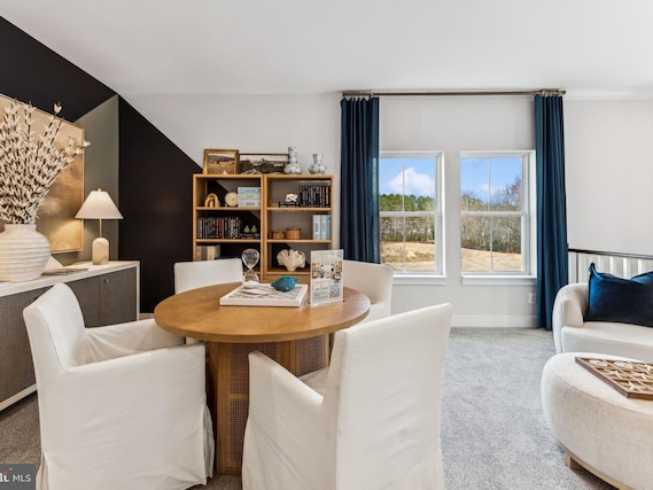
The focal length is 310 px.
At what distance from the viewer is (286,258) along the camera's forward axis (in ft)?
10.7

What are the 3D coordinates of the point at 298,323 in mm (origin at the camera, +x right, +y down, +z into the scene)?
(-110, 307, 1225)

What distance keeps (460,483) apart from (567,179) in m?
3.53

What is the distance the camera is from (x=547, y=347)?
9.71 feet

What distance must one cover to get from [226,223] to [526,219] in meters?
3.39

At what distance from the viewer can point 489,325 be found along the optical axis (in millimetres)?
3554

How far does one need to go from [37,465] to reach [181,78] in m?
3.23

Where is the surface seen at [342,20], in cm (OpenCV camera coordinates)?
(11, -164, 228)

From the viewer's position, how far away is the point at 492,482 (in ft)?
4.55

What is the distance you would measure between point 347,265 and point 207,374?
1.33 meters

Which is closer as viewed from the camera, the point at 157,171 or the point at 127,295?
the point at 127,295

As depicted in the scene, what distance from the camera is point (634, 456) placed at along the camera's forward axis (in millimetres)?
1205

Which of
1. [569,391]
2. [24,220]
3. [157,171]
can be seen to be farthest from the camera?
[157,171]

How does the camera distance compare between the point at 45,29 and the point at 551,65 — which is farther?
the point at 551,65

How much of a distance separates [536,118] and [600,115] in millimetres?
790

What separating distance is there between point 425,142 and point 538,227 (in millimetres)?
1553

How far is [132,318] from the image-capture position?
9.54 feet

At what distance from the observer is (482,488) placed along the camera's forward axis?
1.36m

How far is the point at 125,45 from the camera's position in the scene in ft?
8.51

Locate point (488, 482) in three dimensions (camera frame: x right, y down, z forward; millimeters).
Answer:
(713, 1050, 1386)

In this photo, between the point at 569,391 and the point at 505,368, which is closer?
the point at 569,391

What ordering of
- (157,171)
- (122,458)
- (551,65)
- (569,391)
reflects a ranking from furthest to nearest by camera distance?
(157,171) → (551,65) → (569,391) → (122,458)

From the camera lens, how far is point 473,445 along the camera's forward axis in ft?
5.33
